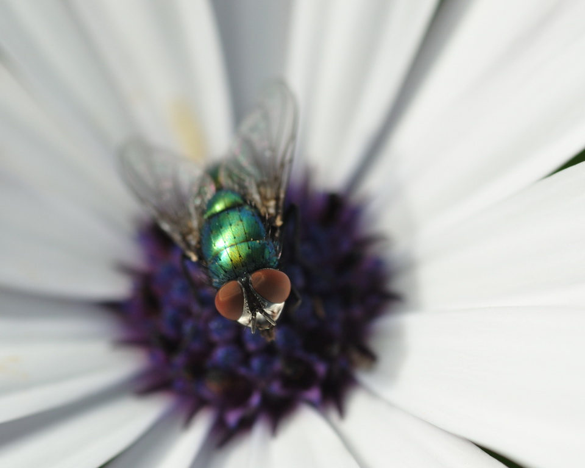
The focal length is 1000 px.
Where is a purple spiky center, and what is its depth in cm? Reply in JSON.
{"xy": [300, 328], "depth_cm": 3.9}
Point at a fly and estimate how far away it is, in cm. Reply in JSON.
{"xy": [228, 208], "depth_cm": 3.7}
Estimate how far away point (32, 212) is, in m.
0.042
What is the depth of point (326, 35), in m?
0.042
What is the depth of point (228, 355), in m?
0.039
